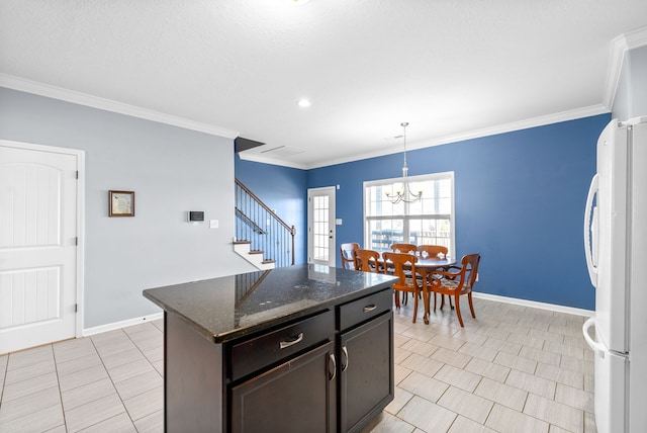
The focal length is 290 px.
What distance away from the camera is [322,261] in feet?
24.0

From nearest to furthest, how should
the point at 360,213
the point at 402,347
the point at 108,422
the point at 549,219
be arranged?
the point at 108,422, the point at 402,347, the point at 549,219, the point at 360,213

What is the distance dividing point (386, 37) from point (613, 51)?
198 cm

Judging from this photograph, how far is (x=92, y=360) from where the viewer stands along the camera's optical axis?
8.89ft

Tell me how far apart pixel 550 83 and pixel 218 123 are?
4152 mm

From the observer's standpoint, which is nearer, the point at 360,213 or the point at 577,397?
the point at 577,397

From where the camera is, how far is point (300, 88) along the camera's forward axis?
3.19m

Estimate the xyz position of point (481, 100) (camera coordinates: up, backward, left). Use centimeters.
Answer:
(141, -353, -192)

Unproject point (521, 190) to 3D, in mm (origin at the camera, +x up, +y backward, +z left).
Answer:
(384, -4328, -2947)

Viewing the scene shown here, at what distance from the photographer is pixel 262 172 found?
6.66m

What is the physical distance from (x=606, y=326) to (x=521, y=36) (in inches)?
83.9

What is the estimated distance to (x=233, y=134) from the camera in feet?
15.3

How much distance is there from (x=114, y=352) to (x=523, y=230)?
5351 mm

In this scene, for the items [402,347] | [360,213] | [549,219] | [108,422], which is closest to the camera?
[108,422]

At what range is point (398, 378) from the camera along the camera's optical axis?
7.77 feet

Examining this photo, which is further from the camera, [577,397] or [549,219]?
[549,219]

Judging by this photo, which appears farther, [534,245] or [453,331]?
[534,245]

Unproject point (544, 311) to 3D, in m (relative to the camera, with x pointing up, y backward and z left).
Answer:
(-1.31, -4.03, -3.07)

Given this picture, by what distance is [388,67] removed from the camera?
2742 millimetres

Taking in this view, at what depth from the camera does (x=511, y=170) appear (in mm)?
4422

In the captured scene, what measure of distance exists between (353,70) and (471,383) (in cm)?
291

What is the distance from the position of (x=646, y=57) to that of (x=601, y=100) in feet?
4.92

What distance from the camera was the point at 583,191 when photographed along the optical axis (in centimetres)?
385
